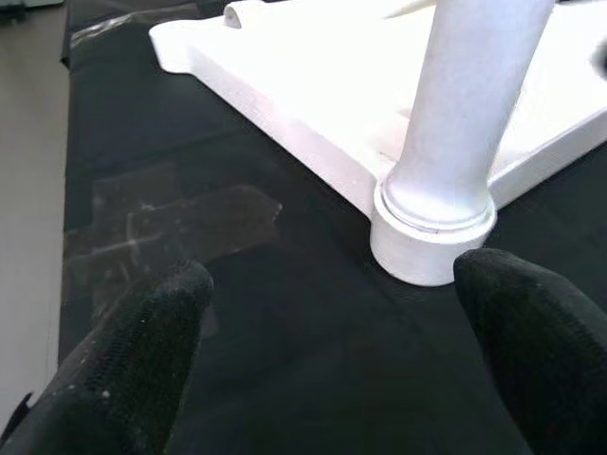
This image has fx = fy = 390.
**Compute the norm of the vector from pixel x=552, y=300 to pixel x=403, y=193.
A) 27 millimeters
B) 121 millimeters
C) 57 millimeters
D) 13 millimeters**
B

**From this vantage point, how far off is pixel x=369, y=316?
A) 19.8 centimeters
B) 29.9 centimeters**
A

